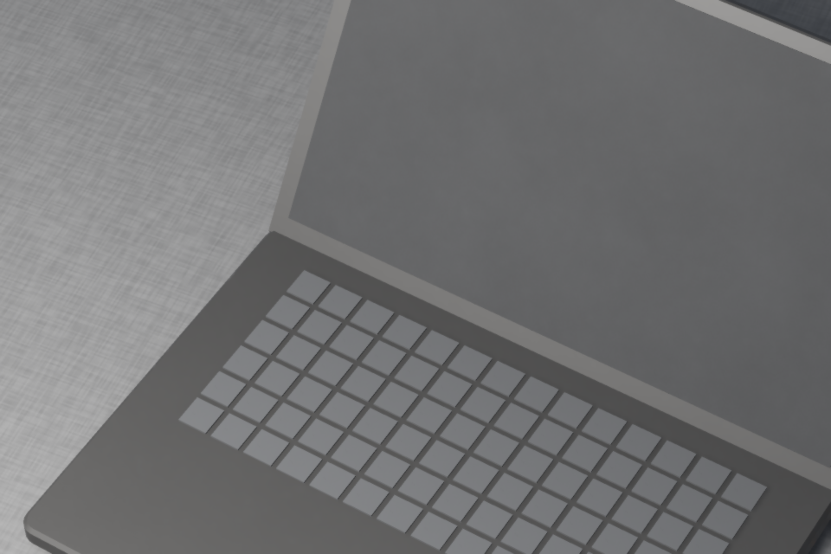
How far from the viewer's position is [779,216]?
139.6 centimetres

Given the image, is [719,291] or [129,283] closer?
[719,291]

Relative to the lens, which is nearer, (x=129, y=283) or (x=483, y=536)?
(x=483, y=536)

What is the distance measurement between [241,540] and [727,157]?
0.291 m

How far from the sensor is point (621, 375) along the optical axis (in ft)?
4.756

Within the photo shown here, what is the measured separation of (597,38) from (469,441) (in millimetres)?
203

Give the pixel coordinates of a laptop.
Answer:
[506,303]

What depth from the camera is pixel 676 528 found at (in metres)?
1.397

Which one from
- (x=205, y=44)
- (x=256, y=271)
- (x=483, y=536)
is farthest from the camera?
(x=205, y=44)

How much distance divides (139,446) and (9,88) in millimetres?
267

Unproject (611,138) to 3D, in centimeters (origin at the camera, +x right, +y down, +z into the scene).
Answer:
(9.4, -6.7, 142.8)

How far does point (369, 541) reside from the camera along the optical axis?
139.7 cm

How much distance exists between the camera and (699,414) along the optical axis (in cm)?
143.5

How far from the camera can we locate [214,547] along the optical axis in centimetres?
139.7

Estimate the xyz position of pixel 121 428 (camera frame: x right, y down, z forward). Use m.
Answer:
(-0.143, 0.074, 1.444)

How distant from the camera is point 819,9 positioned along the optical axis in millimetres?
1636

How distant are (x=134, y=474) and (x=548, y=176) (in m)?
0.247

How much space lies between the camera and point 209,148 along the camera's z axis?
157.9 centimetres
